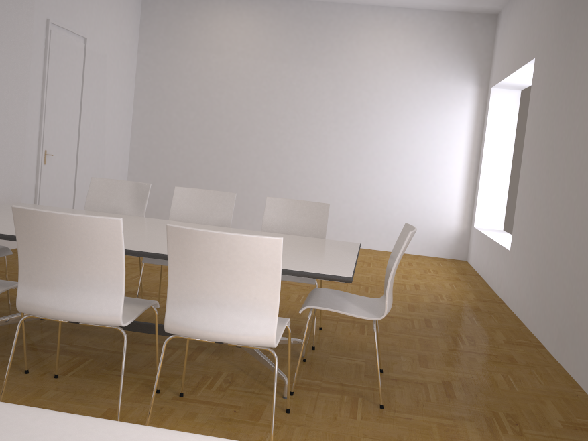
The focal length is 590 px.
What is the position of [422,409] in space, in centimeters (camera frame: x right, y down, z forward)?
(67, 99, 312)

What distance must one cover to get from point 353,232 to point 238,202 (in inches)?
70.1

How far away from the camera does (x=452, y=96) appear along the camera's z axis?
834 cm

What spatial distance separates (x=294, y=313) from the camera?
4.75 m

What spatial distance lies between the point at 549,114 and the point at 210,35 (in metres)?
5.38

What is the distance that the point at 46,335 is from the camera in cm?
371

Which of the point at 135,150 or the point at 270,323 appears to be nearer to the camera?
the point at 270,323

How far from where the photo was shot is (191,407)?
289 centimetres

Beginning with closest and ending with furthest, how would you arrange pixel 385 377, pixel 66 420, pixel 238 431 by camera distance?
pixel 66 420 → pixel 238 431 → pixel 385 377

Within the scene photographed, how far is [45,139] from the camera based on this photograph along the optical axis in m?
6.79

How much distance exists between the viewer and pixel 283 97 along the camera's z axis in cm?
869

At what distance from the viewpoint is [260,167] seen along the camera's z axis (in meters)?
8.83

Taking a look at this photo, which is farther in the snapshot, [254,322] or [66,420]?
[254,322]

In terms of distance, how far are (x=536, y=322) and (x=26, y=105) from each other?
207 inches

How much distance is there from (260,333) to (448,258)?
21.5ft

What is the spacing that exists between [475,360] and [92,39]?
612 cm

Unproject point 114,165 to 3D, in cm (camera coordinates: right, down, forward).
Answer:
(-259, -80, 866)

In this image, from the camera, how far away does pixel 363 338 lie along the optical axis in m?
4.27

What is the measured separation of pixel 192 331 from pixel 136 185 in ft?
7.65

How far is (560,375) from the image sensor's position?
3874 millimetres

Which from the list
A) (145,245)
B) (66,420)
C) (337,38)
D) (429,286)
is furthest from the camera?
(337,38)

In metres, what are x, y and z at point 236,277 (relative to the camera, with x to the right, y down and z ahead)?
(-0.23, 0.23, 2.40)

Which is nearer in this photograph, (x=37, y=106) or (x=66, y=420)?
(x=66, y=420)
